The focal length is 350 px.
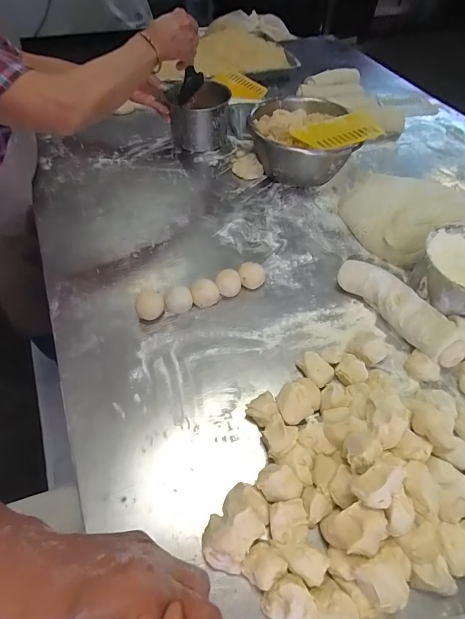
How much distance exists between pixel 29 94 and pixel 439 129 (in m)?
1.027

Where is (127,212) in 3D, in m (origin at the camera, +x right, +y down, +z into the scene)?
(-0.210, -0.194, 0.692)

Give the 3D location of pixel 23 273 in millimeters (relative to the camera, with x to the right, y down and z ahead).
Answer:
(-496, -85, 823)

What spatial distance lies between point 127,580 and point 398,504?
27.1 centimetres

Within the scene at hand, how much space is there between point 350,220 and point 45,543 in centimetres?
67.7

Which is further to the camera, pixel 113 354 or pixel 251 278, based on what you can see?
pixel 251 278

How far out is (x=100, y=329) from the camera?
53.5cm

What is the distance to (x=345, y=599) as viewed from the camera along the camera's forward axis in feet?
1.080

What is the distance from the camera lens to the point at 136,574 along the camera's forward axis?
0.227 metres

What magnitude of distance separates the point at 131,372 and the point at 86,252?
260 mm

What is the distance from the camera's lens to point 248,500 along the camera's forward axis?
37.8cm

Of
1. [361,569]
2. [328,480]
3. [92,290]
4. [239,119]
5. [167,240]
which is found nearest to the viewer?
[361,569]

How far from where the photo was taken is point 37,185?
2.424 ft

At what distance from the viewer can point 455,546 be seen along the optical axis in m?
0.363

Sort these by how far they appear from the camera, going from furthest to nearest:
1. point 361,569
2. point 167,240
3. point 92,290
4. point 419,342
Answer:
point 167,240
point 92,290
point 419,342
point 361,569

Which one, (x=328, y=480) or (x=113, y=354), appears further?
(x=113, y=354)

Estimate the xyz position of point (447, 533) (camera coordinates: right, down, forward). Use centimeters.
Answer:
(23.1, 24.0, 37.2)

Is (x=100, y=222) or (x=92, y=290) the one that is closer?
(x=92, y=290)

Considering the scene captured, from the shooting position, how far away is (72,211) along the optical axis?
701 millimetres

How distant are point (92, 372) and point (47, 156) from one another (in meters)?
0.580

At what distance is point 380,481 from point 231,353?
0.256 m

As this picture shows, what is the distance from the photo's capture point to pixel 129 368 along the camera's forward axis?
1.625 feet

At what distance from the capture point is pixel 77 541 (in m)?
0.253
